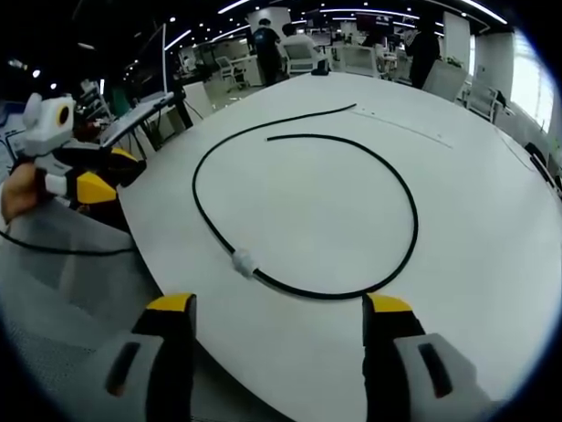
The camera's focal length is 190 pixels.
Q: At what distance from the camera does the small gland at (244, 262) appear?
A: 0.215 metres.
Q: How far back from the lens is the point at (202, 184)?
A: 0.338 metres.
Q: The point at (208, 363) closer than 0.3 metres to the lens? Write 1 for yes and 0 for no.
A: 1
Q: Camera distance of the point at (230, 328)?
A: 0.172 metres.
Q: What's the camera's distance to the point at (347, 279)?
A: 0.189 metres.
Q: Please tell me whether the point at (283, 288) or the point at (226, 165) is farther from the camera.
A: The point at (226, 165).
